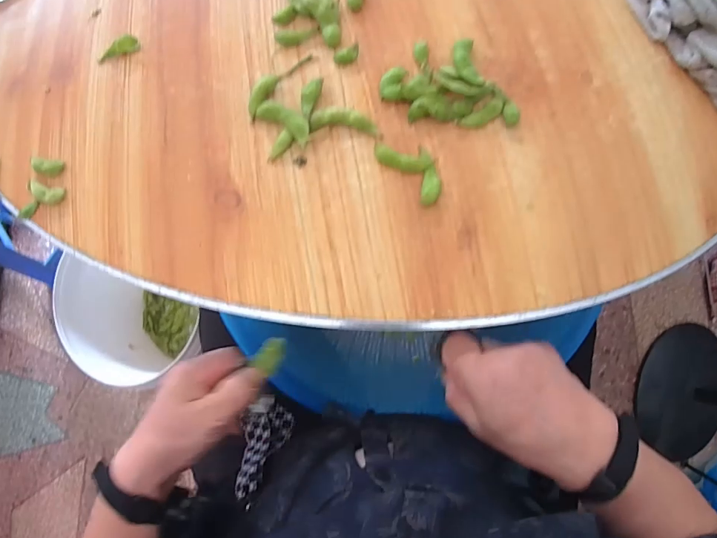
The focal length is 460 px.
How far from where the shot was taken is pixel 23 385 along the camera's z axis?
1.014 metres

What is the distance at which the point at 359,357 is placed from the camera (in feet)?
1.811

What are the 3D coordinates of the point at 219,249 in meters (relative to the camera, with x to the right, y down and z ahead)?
(-0.093, -0.014, 0.296)

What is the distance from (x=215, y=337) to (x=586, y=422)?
1.421 feet

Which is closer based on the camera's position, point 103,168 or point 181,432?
point 181,432

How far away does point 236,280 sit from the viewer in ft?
0.963

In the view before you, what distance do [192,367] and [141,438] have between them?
66mm

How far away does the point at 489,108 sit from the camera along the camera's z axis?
1.015 feet

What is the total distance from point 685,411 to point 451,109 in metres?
1.127

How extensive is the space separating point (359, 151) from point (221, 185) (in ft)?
0.320

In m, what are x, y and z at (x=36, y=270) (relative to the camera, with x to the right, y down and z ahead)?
(-0.757, -0.012, 0.876)

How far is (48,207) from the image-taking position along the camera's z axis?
0.300 metres

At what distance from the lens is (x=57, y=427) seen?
3.253ft

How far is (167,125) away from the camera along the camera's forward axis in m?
0.307

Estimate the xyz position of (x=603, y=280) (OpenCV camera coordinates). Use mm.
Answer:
(178, 6, 297)

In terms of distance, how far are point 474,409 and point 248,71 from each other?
294mm

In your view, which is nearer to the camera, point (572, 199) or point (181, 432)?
point (181, 432)

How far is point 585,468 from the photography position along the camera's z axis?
0.249 m

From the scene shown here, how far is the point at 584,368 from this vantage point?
40.58 inches

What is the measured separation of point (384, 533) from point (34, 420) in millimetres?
1243
